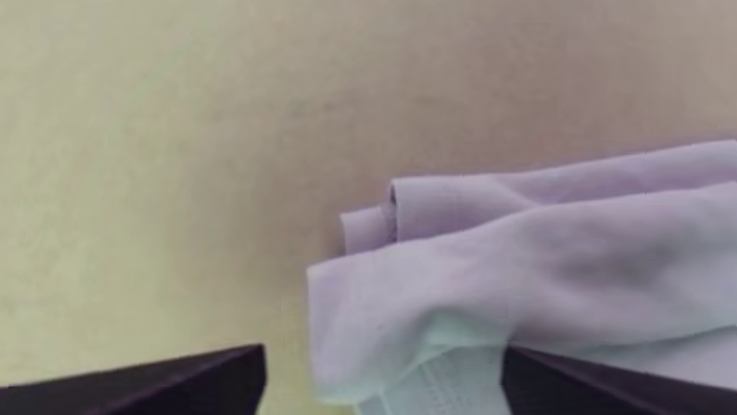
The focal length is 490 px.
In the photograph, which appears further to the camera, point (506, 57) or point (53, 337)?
point (506, 57)

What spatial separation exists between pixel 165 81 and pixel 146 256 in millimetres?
70

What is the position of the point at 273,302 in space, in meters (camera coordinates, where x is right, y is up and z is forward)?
(-0.030, -0.029, 0.149)

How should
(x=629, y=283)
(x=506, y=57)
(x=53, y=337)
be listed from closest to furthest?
(x=629, y=283), (x=53, y=337), (x=506, y=57)

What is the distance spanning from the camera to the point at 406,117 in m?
0.173

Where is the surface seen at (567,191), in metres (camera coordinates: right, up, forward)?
(0.069, 0.006, 0.162)

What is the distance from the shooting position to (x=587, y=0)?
0.653 ft

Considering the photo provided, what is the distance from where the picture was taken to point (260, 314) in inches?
5.79

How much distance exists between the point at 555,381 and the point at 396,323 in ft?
0.147

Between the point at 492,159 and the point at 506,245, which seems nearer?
the point at 506,245

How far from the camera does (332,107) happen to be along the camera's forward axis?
0.173 meters

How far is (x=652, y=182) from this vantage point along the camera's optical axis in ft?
0.538

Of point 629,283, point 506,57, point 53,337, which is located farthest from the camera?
point 506,57

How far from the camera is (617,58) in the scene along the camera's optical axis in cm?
18.7

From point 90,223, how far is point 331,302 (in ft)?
0.327

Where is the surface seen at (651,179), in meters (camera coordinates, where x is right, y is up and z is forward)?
(0.107, 0.012, 0.164)

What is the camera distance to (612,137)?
172 millimetres

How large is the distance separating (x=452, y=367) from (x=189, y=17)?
0.171 metres

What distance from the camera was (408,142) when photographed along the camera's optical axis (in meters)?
0.169

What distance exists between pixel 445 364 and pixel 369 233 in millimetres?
46

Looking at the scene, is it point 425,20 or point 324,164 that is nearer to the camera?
point 324,164

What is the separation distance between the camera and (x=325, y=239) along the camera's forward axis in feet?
0.512

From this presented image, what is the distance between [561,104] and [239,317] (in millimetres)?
140
